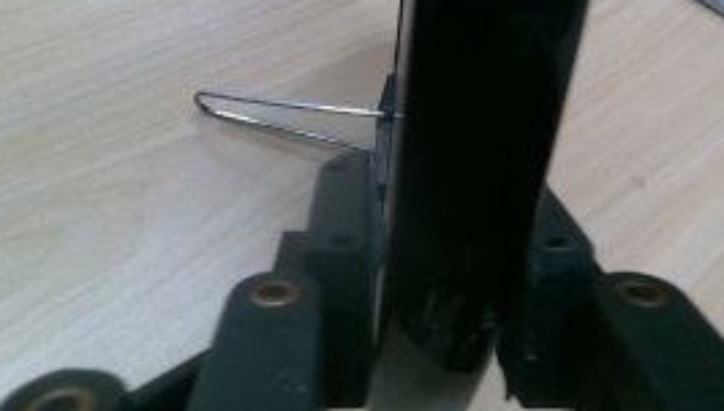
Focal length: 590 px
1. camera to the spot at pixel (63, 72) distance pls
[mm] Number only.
214
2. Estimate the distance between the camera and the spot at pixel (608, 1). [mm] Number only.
292
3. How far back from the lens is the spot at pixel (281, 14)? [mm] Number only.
245
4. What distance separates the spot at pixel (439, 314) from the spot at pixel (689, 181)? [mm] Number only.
221
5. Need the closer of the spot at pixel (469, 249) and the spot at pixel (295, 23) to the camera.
spot at pixel (469, 249)
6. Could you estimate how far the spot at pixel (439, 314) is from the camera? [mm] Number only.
76
